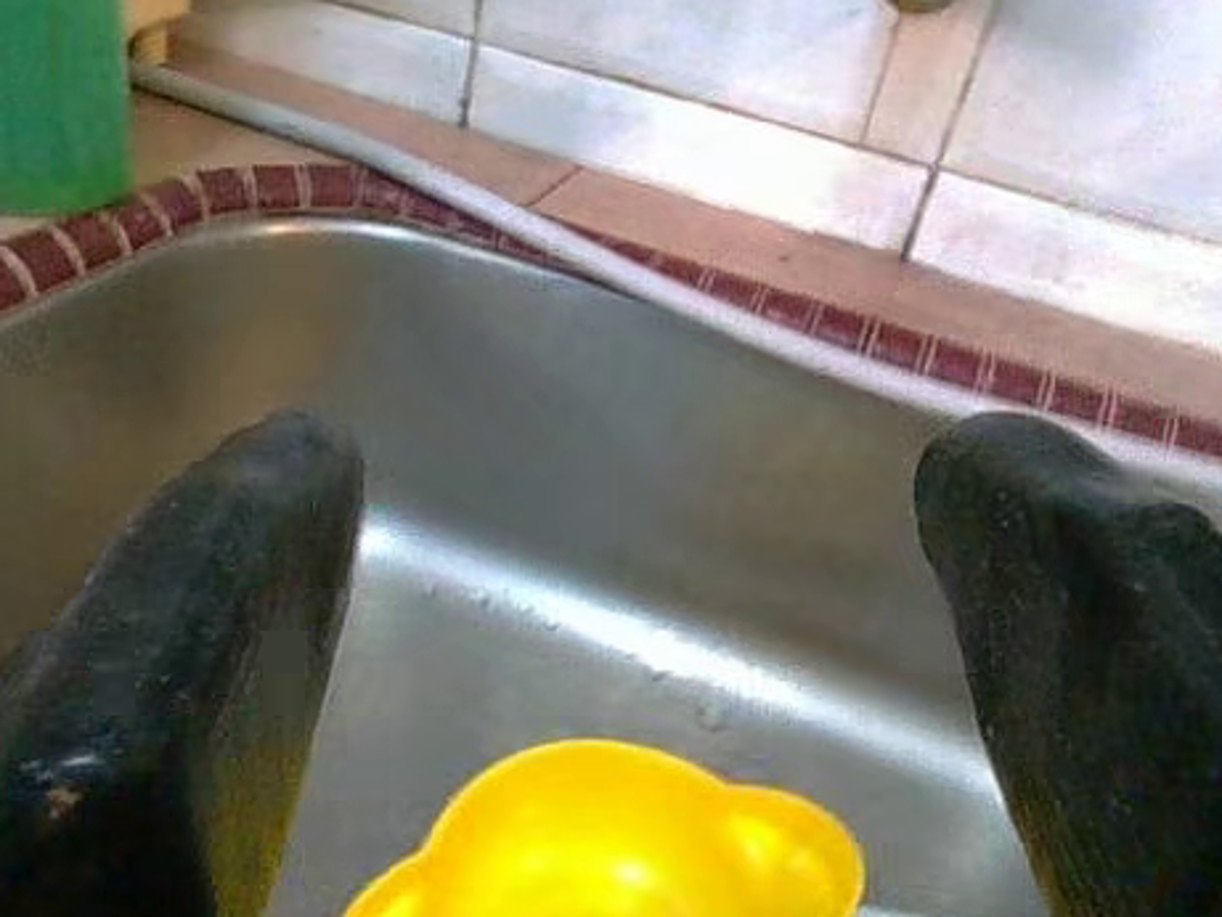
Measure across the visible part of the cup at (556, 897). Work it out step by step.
True size ≈ 13.4 cm
Edges: (356, 897), (862, 897)
Size in pixels = 862 - 356 = 506 px
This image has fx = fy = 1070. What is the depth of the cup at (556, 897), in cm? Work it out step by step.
Distance = focal length · true size / size in pixels = 1070 · 13.4 / 506 = 28.3 cm
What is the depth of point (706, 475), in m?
0.37
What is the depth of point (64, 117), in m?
0.31
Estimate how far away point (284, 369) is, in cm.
38.9
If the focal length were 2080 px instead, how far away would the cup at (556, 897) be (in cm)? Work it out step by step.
Distance = focal length · true size / size in pixels = 2080 · 13.4 / 506 = 55.1 cm
